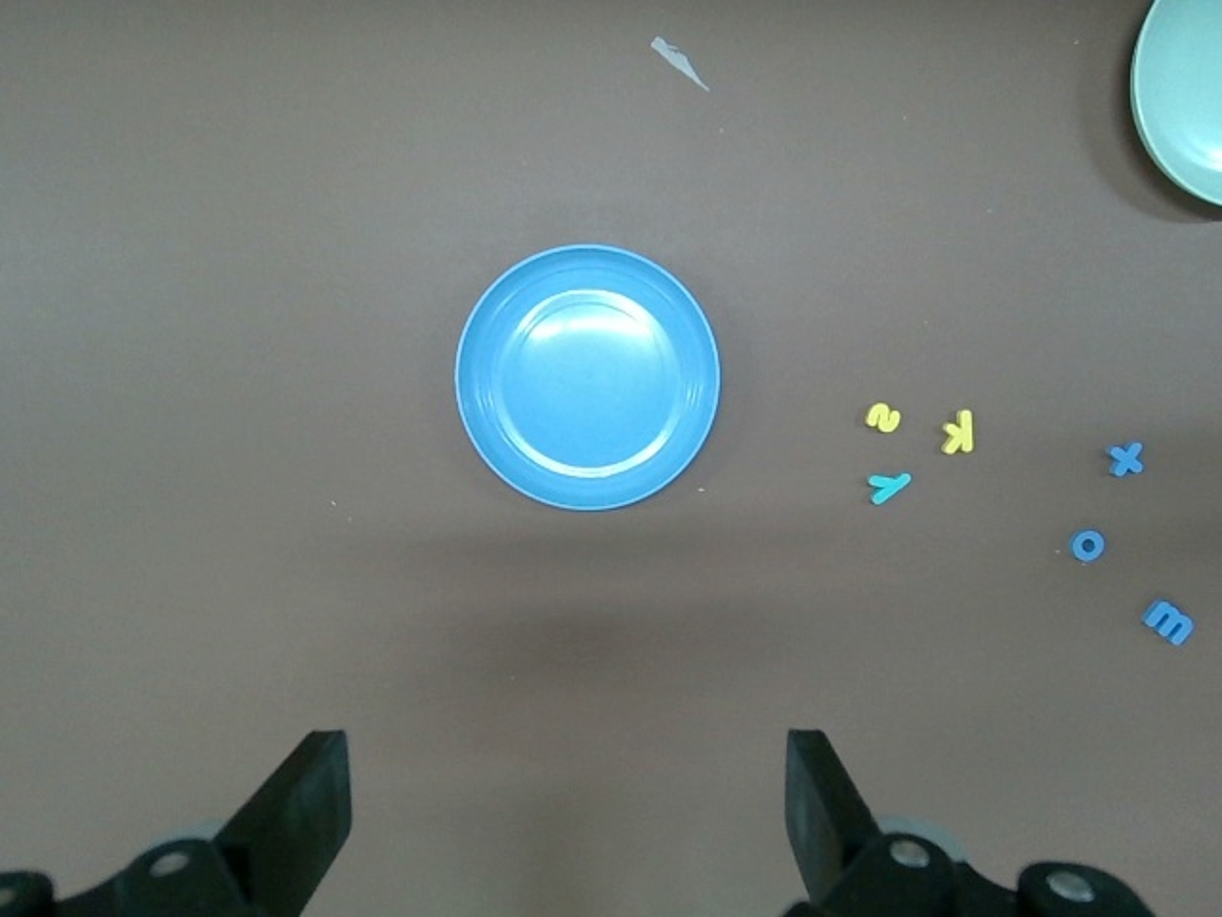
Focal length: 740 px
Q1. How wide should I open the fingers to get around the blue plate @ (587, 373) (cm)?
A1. 19.5 cm.

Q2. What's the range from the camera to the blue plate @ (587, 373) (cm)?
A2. 56.5 cm.

